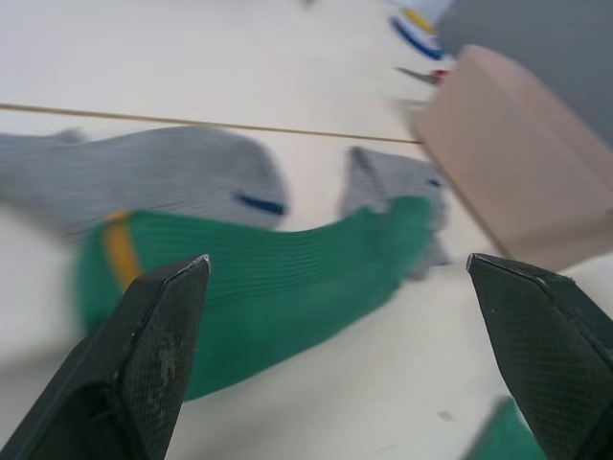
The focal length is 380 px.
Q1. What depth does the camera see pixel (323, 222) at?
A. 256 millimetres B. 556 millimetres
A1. A

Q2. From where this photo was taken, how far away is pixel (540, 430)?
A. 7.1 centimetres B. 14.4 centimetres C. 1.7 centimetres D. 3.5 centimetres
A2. A

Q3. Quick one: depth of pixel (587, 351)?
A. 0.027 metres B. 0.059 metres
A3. B

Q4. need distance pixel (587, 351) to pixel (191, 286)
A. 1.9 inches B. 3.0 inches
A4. B

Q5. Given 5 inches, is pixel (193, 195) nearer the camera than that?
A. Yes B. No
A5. B

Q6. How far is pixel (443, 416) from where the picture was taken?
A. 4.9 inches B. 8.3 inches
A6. B

